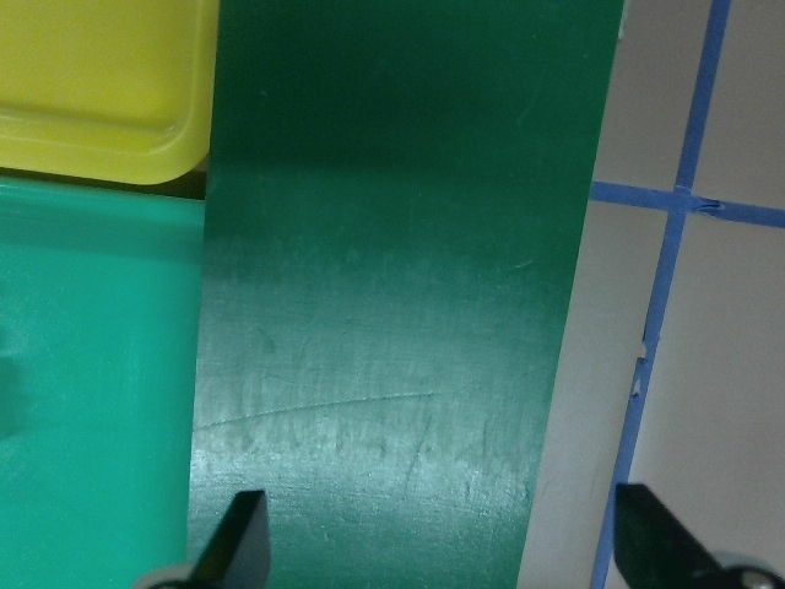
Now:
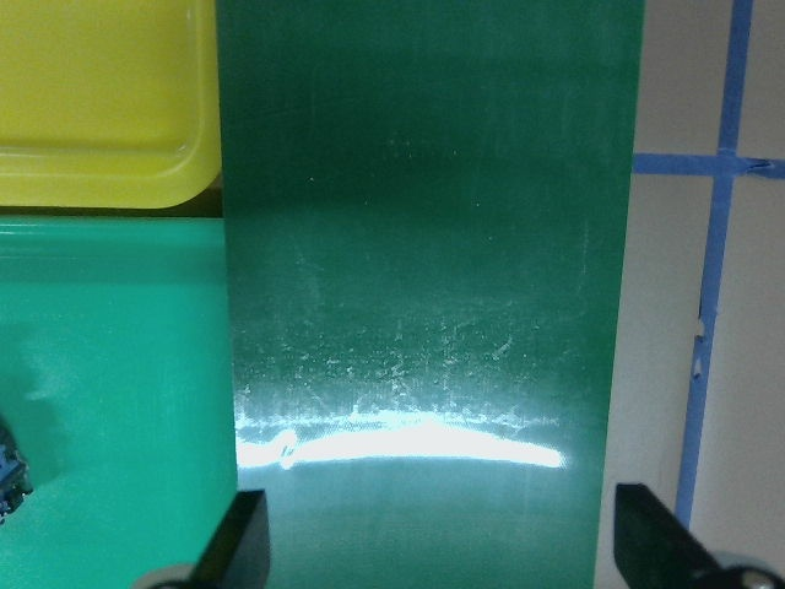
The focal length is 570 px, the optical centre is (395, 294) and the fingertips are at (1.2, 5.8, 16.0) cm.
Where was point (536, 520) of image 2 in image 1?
[470, 517]
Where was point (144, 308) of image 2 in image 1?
[117, 279]
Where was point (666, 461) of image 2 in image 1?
[600, 472]
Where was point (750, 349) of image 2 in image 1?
[686, 375]
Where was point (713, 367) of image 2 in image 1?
[651, 389]
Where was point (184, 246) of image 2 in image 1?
[163, 223]
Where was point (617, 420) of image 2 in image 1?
[558, 430]
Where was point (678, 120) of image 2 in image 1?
[641, 155]
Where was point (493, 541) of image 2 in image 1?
[429, 536]
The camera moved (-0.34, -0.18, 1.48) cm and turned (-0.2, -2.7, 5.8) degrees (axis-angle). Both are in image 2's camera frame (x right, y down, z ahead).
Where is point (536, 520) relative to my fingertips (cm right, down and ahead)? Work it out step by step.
Same point in image 1: (470, 517)
Lens distortion: small
With the camera's turn undone = (470, 517) rotated by (0.2, 2.7, -5.8) degrees = (520, 506)
Disparity in x = 520 - 536 = -16 px
Pixels from centre = 520 - 395 = 125 px
Depth = (focal length * move right - pixels from centre * move ahead) / disparity = (570 * (-0.34) - 125 * 1.48) / (-16) = (-193.8 - 185) / (-16) = -378.8 / (-16) = 23.7 cm
Right of the camera = (x - centre x) * depth / focal length = (536 - 395) * 23.7 / 570 = 5.9 cm
Down from the camera = (y - centre y) * depth / focal length = (520 - 294) * 23.7 / 570 = 9.4 cm
From the fingertips = (right, down, depth) - fingertips = (5.9, 9.4, 23.7) - (1.2, 5.8, 16.0) = (4.7, 3.6, 7.7) cm
Between the fingers? no
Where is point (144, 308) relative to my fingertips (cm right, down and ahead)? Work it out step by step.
Same point in image 1: (117, 279)
Lens distortion: small
With the camera's turn undone = (117, 279) rotated by (0.2, 2.7, -5.8) degrees = (149, 304)
Disparity in x = 149 - 144 = 5 px, too small to triangulate
Estimated depth ≈ 28.0 cm
Right of the camera = (x - centre x) * depth / focal length = (144 - 395) * 28.0 / 570 = -12.3 cm
Down from the camera = (y - centre y) * depth / focal length = (308 - 294) * 28.0 / 570 = 0.7 cm
From the fingertips = (right, down, depth) - fingertips = (-12.3, 0.7, 28.0) - (1.2, 5.8, 16.0) = (-13.5, -5.1, 12.0) cm
Between the fingers? no
